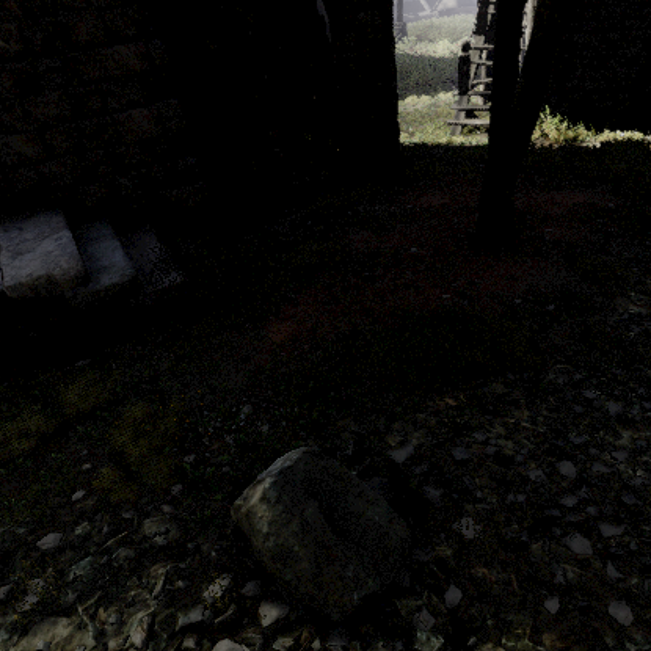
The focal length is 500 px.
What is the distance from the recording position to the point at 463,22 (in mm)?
32174

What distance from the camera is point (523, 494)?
3.58 meters

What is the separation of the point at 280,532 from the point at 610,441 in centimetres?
284

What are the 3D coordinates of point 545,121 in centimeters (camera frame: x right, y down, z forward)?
(561, -513, 1238)

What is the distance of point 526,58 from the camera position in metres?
5.49

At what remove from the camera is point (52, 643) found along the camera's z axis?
3.31 metres

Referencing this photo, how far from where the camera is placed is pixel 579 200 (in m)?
8.58

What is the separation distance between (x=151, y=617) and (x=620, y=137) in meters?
12.5

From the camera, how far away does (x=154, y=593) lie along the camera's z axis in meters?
3.43

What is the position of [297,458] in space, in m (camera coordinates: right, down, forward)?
(-0.16, 0.85, 3.16)

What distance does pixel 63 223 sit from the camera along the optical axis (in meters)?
7.39

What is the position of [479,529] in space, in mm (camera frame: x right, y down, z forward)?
(1068, 1402, 3281)

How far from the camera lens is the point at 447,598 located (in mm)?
3021

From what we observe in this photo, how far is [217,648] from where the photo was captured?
3.04 metres
